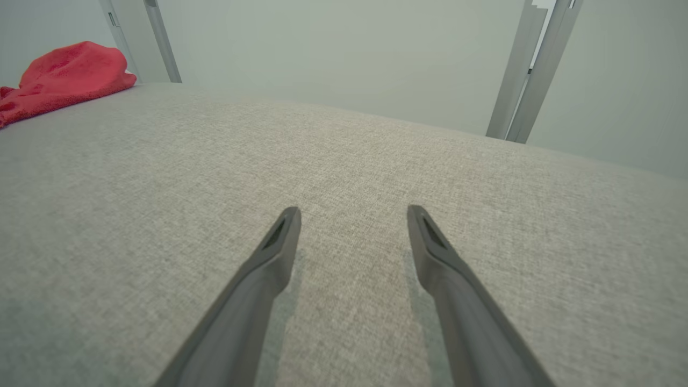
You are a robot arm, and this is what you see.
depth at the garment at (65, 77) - 13 in.
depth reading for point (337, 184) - 6 in.
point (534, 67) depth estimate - 17 in.
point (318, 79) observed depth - 25 in.
